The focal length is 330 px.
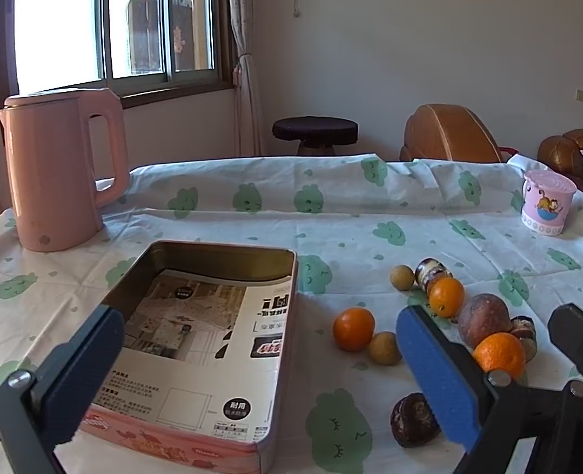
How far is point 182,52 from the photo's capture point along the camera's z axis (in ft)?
5.98

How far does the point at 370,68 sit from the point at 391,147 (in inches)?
25.59

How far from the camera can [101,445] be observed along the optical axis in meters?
0.16

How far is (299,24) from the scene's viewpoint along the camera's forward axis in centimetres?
222.3

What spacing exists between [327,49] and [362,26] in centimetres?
34.6

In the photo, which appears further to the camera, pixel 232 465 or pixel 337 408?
pixel 337 408

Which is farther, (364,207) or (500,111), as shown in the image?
(500,111)

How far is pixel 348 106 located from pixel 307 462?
2.60m

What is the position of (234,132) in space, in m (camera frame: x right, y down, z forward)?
(-0.433, -0.799, 2.419)

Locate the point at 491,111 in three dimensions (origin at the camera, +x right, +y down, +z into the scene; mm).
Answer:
(1624, -952, 2148)

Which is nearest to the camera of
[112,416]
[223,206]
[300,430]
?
[112,416]

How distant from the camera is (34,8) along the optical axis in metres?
0.75

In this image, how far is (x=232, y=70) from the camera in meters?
2.22

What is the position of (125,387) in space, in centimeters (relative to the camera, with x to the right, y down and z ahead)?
(-12.2, 11.7, 20.9)

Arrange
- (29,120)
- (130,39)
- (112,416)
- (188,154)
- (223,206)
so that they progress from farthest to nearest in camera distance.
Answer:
(188,154)
(130,39)
(223,206)
(29,120)
(112,416)

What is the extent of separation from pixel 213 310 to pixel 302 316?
0.08 meters

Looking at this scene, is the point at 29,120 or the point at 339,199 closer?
the point at 29,120

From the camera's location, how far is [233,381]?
0.23 metres

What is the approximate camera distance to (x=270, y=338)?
10.59 inches

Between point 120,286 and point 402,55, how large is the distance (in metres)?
2.58

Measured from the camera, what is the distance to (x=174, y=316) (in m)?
0.29

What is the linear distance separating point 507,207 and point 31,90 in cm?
151.5

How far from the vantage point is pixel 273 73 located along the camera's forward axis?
2.45 meters
